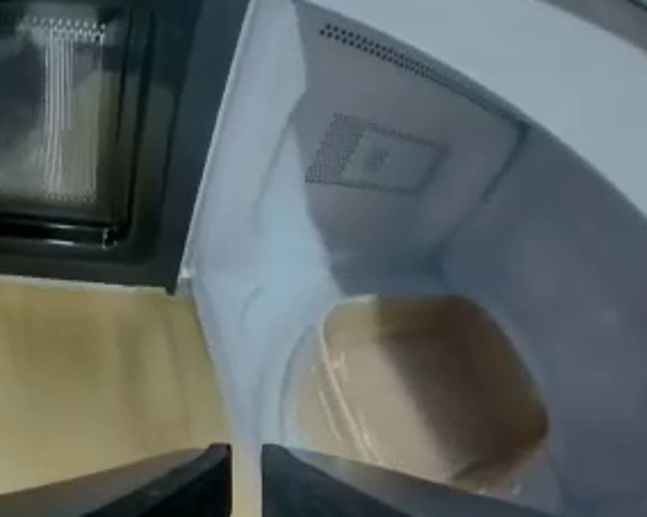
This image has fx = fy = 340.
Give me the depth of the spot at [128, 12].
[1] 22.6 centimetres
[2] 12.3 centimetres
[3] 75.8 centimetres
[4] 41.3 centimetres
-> [2] 12.3 centimetres
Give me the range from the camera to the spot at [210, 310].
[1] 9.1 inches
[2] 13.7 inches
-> [1] 9.1 inches
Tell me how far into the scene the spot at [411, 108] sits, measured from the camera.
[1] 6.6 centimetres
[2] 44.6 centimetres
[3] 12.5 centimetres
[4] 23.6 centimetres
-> [4] 23.6 centimetres
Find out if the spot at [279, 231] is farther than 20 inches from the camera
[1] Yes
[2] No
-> [2] No
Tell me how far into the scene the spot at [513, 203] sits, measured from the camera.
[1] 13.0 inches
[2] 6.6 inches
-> [1] 13.0 inches
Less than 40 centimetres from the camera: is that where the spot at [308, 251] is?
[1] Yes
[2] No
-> [1] Yes
